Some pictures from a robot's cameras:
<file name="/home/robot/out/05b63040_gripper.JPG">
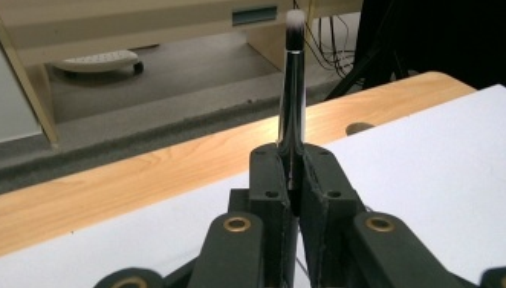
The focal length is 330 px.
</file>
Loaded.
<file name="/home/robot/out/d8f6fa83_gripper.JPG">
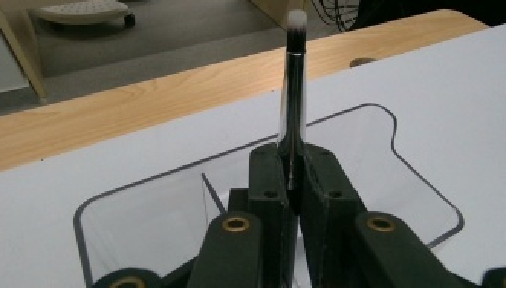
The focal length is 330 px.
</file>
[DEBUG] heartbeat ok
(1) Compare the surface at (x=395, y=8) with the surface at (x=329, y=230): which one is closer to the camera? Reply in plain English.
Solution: It's the surface at (x=329, y=230).
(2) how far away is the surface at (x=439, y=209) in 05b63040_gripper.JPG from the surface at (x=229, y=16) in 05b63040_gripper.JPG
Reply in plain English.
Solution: ~1.23 metres
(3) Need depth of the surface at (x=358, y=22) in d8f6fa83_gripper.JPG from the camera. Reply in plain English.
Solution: Its depth is about 1.40 metres.
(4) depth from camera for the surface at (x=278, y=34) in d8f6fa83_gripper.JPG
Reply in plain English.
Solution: It's 1.66 metres away.
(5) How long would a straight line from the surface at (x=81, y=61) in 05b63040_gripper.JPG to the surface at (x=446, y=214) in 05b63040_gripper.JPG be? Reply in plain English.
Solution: The distance is about 1.68 metres.
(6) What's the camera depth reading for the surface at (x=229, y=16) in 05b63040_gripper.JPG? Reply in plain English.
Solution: I'd say 1.36 metres.
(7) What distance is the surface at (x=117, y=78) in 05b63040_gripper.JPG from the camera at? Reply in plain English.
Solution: The depth is 1.71 metres.
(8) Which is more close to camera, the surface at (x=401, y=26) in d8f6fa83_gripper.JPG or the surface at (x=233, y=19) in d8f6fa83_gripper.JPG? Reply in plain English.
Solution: The surface at (x=401, y=26) in d8f6fa83_gripper.JPG, I think.
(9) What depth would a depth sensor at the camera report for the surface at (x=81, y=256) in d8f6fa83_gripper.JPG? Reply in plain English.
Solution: Approximately 0.09 metres.
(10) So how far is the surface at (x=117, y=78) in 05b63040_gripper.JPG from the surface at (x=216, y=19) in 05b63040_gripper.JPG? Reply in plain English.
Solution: Straight line: 0.68 metres.
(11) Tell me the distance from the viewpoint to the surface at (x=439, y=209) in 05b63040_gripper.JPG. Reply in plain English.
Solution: Maybe 0.31 metres.
